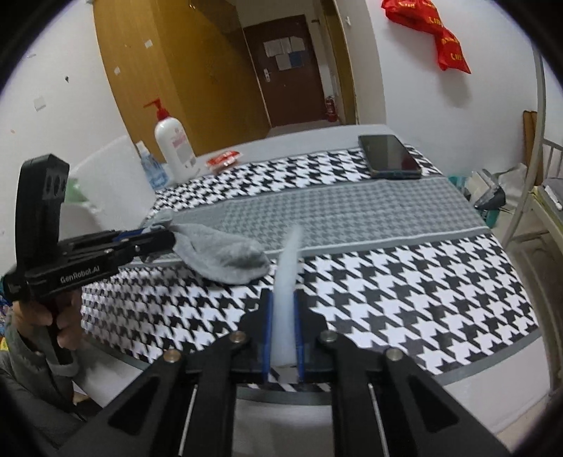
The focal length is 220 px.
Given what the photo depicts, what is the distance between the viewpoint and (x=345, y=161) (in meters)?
0.32

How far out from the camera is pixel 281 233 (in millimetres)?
225

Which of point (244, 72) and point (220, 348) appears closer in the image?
point (220, 348)

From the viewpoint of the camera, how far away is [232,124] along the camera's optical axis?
6.505 feet

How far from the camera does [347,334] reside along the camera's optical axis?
0.13 meters

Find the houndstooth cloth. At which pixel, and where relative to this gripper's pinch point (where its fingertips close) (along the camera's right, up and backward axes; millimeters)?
(405, 281), offset (96, 3, -19)

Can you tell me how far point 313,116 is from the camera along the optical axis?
130.63 inches

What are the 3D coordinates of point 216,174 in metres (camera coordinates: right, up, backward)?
(-0.129, 0.129, -0.401)

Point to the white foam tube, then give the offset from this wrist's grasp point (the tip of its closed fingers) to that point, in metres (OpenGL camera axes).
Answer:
(287, 281), offset (0.002, 0.011, -0.002)

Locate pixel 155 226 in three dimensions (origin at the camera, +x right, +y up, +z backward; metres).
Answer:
(-0.118, 0.012, -0.177)

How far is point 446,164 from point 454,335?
5.006 ft

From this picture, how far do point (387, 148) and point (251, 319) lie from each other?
1.091 ft

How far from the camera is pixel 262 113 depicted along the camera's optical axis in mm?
3069

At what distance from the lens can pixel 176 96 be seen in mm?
1099

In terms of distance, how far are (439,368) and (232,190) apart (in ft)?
1.11

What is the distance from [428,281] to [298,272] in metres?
0.11

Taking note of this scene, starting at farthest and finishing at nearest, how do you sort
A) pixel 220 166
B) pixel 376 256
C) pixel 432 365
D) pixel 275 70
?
pixel 275 70 > pixel 220 166 > pixel 376 256 > pixel 432 365

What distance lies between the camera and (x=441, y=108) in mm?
852

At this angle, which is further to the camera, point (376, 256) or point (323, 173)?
point (323, 173)
